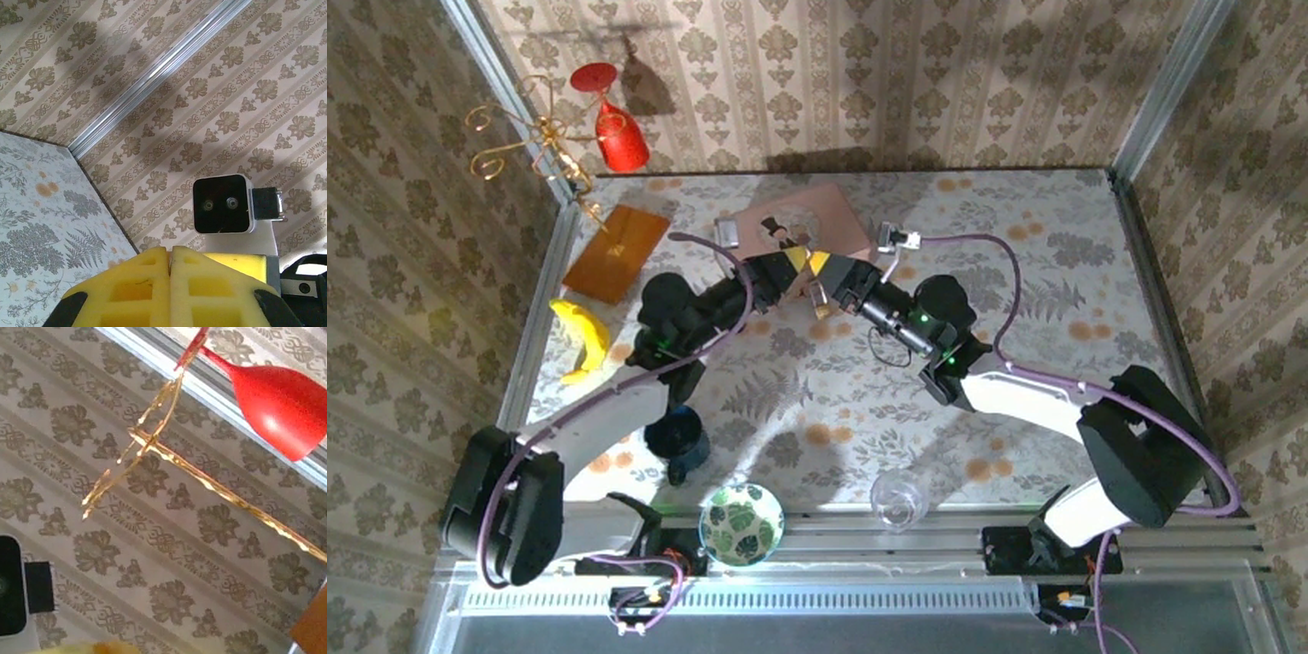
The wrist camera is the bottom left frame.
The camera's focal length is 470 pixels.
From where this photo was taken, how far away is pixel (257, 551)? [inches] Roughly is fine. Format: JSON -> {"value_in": 30}
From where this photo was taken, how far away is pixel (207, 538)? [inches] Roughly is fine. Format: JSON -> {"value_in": 29}
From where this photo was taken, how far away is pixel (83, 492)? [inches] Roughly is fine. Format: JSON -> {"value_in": 28}
